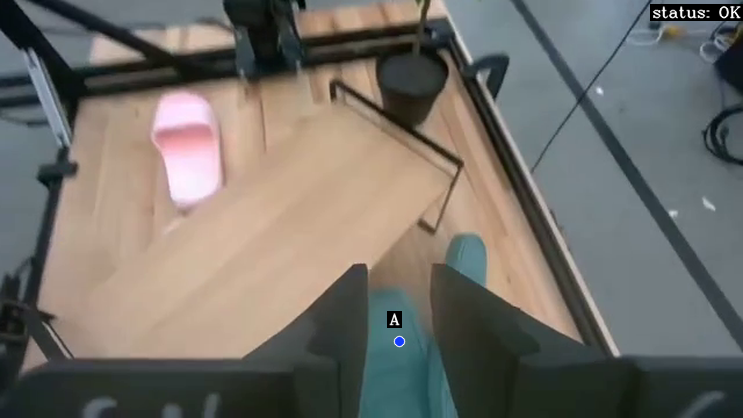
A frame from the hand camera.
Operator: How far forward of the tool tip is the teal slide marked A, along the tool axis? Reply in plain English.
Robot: That'd be 0.256 metres.
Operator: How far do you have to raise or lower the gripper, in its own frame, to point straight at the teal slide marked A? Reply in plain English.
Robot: 0.235 metres down in the wrist view.
